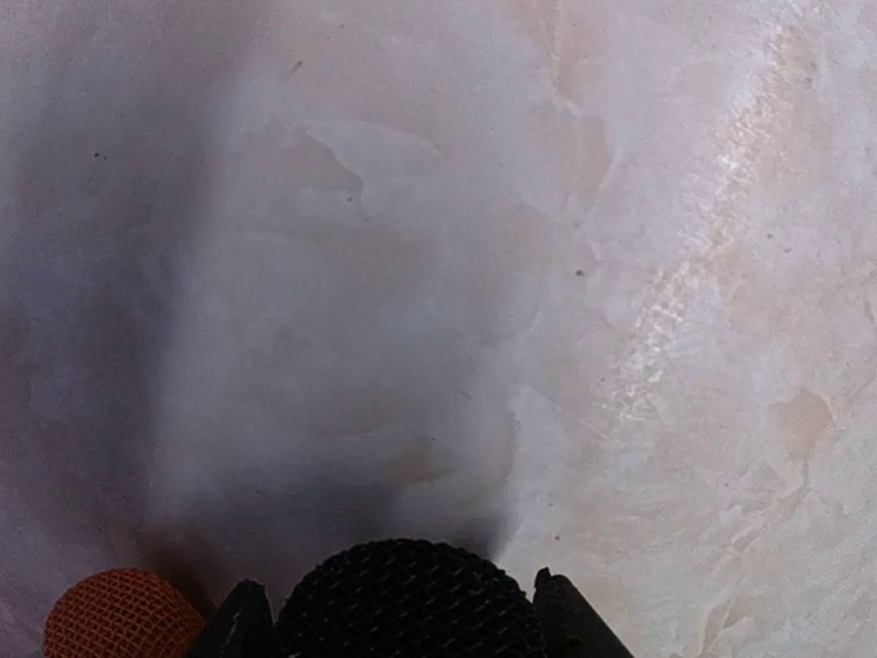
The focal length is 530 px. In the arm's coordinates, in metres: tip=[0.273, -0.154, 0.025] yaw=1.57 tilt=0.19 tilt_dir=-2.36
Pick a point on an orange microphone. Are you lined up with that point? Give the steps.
Orange microphone: at (124, 627)
Spot straight below the gripper: (402, 605)
Error right in the picture ≈ -0.063 m
Error up in the picture ≈ -0.013 m
Picture right, in the arm's axes = (cos(yaw), sin(yaw)) = (cos(1.57), sin(1.57)) = (0.001, 1.000)
Picture up, in the arm's axes = (-sin(yaw), cos(yaw)) = (-1.000, 0.001)
Move = error right * picture right + error up * picture up = -0.063 * (0.001, 1.000) + (-0.013) * (-1.000, 0.001) = (0.013, -0.063) m
Target = tip + move = (0.273, -0.154) + (0.013, -0.063) = (0.286, -0.217) m
Distance to move = sqrt(0.013^2 + (-0.063)^2) = 0.064 m
Lined up (within 0.02 m)? 0.064 >= 0.02, so no
